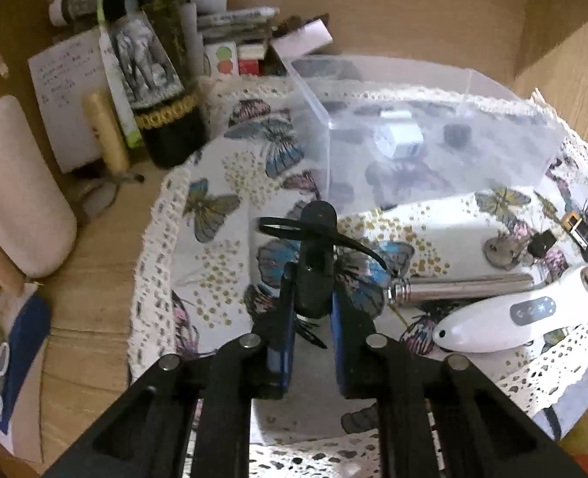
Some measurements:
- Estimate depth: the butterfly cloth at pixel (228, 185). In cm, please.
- Looks like 21.1 cm.
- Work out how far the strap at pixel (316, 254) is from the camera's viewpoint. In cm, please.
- 12.0 cm from the camera.
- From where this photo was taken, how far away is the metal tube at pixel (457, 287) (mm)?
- About 130 mm.
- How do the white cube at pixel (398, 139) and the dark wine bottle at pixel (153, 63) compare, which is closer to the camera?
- That would be the white cube.
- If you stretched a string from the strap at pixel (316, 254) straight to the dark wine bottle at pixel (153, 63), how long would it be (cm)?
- Roughly 20.4 cm in a straight line.
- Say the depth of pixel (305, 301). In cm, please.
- It's 10.9 cm away.
